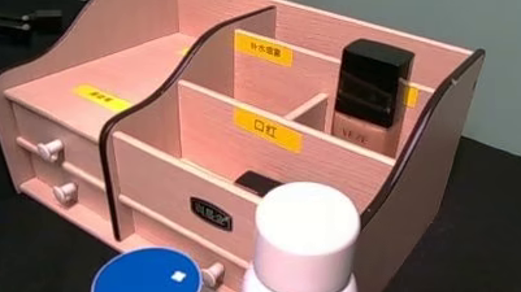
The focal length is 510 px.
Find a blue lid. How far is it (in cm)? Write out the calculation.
Position in the image: (146, 286)
Edges: (92, 286), (200, 286)
Size in pixels = 200 - 92 = 108 px
Physical size ~ 5.3 cm
Depth = focal length * physical size / size in pixels = 510 * 5.3 / 108 = 25.0 cm
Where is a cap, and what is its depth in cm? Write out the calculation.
Position in the image: (307, 221)
Edges: (256, 238), (355, 243)
Size in pixels = sqrt((355 - 256)**2 + (243 - 238)**2) = 99 px
Physical size ~ 3.3 cm
Depth = focal length * physical size / size in pixels = 510 * 3.3 / 99 = 17.0 cm
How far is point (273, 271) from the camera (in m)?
0.171
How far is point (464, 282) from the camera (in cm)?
35.5
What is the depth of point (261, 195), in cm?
30.9
